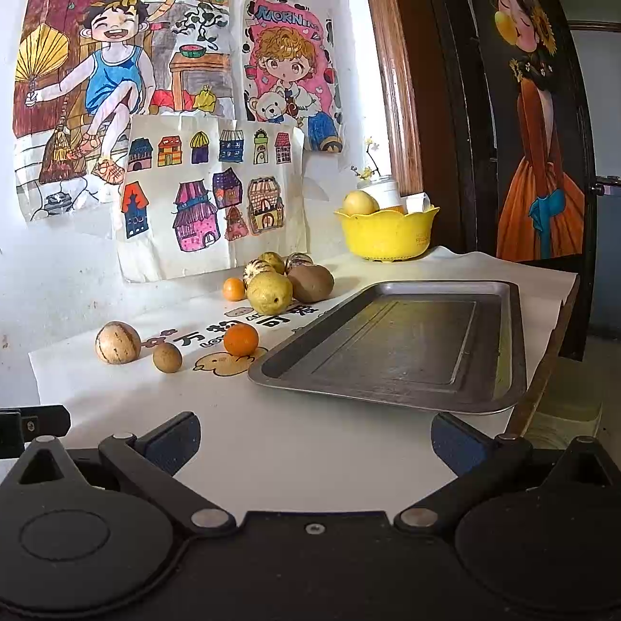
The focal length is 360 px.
Q1. If the large yellow-green fruit at (x=270, y=290) and the small round brown fruit at (x=166, y=357) were each laid flat in a case, which would need the shorter case, the large yellow-green fruit at (x=270, y=290) or the small round brown fruit at (x=166, y=357)?
A1. the small round brown fruit

Q2. Could the gripper sweep through the whole left half of the photo and hit the part of the dark metal tray at (x=443, y=346)?
A2. no

Q3. Between saying the small round brown fruit at (x=166, y=357) is on the photo's right and saying it is on the photo's left, which is accurate, the first or the second?
A3. the second

Q4. Were the large yellow-green fruit at (x=270, y=290) and the small round brown fruit at (x=166, y=357) swapped, would the camera then see the small round brown fruit at (x=166, y=357) to the left or right of the large yellow-green fruit at (x=270, y=290)?
A4. right

Q5. Compared with panning left, does panning the camera right carry more or less chance of the dark metal tray at (x=443, y=346) blocking the middle of the view?
A5. more

